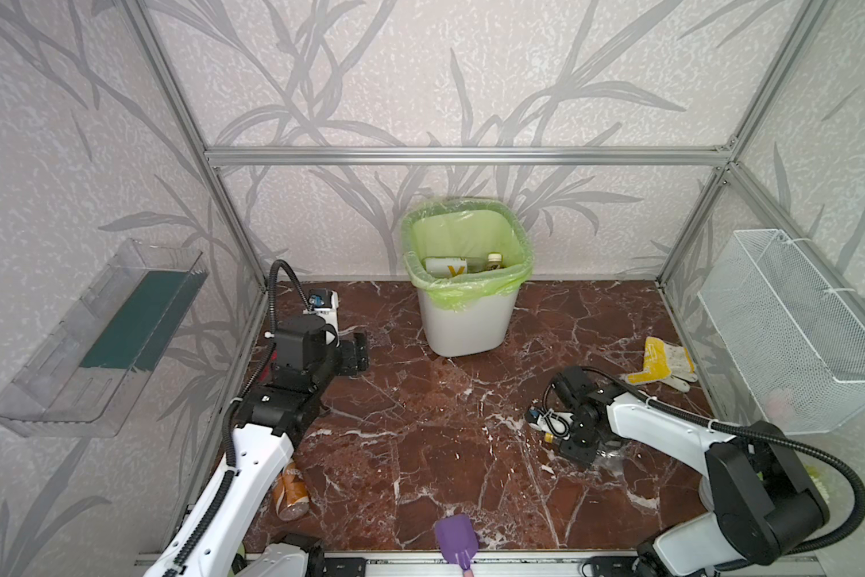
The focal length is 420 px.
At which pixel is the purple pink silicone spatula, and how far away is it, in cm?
(457, 539), 78.7 cm
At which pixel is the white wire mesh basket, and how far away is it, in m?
(819, 380), 0.625 m
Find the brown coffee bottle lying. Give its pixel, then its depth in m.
(293, 492), 0.807 m
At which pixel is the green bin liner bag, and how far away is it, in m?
(474, 230), 1.008 m
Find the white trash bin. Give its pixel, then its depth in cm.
(446, 332), 97.7 cm
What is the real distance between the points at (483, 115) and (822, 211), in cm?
67.2
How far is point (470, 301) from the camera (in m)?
0.846
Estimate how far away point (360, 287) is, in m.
1.236
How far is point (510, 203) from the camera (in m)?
1.102
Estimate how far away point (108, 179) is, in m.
0.726
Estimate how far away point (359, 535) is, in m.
0.804
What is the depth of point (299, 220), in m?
1.127
